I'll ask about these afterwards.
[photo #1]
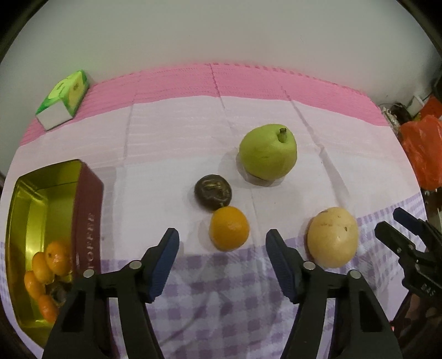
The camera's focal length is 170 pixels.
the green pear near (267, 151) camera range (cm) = 15
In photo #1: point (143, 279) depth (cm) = 7
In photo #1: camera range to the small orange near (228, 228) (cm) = 14
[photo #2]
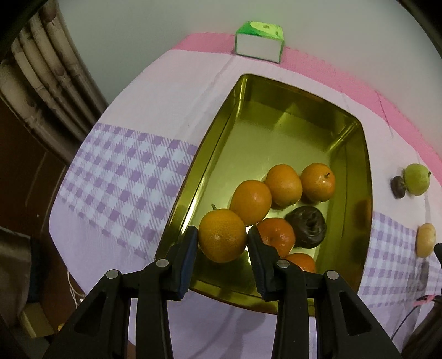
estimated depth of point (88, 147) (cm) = 19
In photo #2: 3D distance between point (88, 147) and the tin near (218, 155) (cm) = 20
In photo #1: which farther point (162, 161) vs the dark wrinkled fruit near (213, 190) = point (162, 161)
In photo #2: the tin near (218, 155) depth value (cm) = 19
